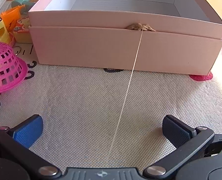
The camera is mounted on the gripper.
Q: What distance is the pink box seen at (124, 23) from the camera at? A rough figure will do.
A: Roughly 16 centimetres.
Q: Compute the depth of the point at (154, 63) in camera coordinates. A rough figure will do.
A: Roughly 19 centimetres.
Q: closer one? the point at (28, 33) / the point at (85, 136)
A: The point at (85, 136).
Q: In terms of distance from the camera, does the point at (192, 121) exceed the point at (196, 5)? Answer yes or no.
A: No.
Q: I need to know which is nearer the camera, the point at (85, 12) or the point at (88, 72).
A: The point at (85, 12).
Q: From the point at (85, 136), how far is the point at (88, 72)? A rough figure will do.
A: Roughly 7 centimetres.
